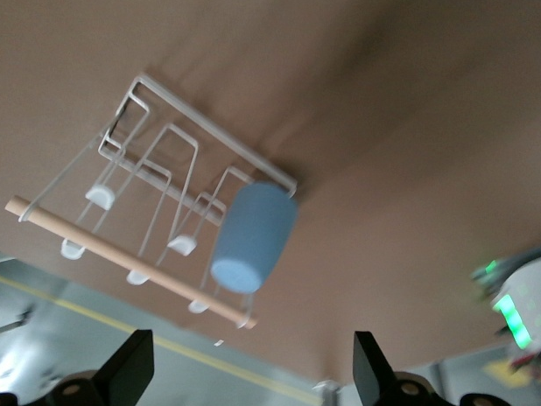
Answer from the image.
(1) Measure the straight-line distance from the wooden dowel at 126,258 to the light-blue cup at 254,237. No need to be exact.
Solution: Just about 120 millimetres.
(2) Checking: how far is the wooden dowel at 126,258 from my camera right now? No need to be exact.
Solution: I'd estimate 309 millimetres.
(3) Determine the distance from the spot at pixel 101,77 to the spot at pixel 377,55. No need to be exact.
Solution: 286 millimetres
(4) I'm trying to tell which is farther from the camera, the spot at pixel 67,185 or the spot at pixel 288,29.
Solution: The spot at pixel 67,185 is the farther one.
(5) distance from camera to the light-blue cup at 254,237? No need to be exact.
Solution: 338 millimetres from the camera.
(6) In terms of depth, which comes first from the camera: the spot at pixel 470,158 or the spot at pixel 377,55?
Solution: The spot at pixel 377,55, it seems.
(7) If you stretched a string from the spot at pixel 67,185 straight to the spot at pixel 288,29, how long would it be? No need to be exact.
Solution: 383 millimetres or so.
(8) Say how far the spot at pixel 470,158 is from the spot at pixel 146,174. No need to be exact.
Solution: Estimated: 401 millimetres.
